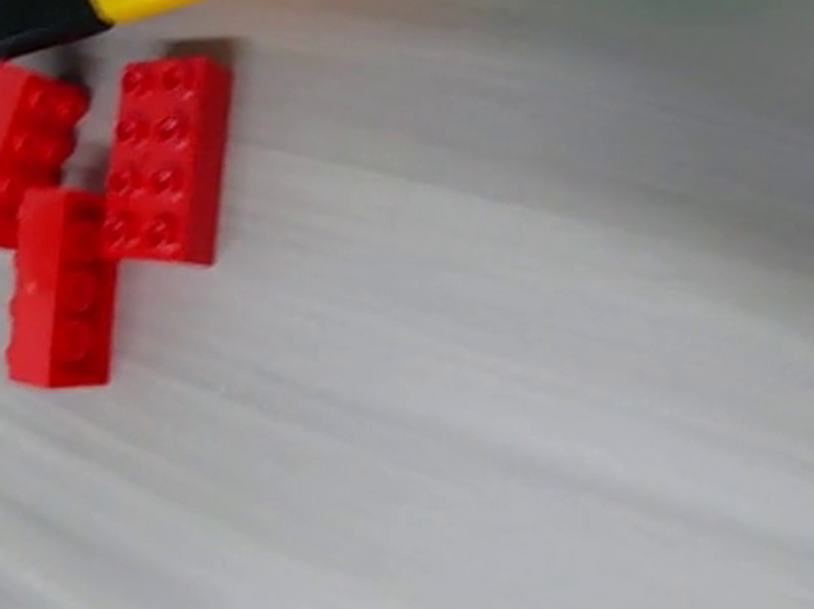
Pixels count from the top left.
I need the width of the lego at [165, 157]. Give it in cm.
3.7 cm.
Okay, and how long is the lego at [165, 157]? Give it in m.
0.062 m.
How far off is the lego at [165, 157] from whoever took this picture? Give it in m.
0.257 m.
